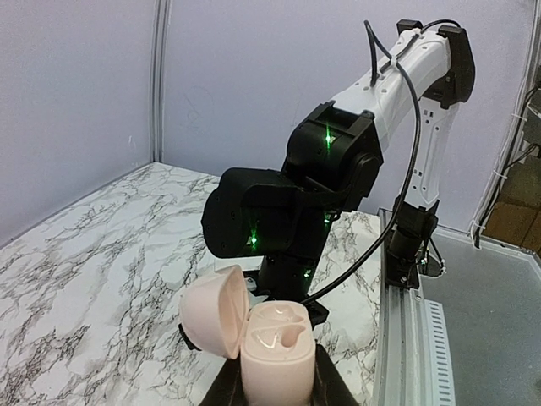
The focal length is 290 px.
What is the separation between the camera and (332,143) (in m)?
0.233

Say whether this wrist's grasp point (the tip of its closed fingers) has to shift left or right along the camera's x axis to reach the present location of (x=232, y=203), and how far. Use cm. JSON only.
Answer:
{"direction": "left", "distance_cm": 3.3}

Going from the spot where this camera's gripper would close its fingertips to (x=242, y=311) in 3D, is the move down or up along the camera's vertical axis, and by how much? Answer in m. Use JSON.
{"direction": "up", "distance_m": 0.021}

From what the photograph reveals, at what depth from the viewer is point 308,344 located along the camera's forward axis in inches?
2.75

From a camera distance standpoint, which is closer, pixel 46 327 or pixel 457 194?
pixel 46 327

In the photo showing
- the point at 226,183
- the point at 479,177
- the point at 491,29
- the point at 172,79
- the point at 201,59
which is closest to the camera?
the point at 226,183

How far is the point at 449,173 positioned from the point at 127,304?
30.24 inches

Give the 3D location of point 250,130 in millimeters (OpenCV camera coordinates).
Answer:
(-70, -219, 781)

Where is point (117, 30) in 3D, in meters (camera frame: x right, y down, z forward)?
(-0.418, -0.467, 0.570)

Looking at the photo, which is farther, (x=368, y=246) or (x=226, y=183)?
(x=368, y=246)

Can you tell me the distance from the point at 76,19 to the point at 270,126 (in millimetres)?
584

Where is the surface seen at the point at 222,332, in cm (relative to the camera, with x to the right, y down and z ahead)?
(-1.3, 3.1, 6.5)

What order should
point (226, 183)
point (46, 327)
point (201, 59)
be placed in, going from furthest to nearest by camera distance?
point (201, 59)
point (46, 327)
point (226, 183)

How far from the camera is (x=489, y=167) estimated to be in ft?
1.972

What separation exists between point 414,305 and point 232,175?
1.324ft

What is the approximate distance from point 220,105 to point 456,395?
0.848 m

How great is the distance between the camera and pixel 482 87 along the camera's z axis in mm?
530

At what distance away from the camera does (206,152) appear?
2.803ft

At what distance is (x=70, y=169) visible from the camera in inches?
22.92

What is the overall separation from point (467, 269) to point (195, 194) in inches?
26.67

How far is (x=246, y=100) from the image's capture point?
74.6cm

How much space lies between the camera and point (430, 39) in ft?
0.848

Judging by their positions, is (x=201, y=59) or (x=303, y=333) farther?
(x=201, y=59)

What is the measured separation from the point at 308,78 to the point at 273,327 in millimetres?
702

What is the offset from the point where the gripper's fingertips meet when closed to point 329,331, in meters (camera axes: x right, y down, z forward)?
(0.075, 0.123, 0.283)

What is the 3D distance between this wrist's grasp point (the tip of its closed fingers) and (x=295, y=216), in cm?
14.9

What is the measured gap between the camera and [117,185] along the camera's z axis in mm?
689
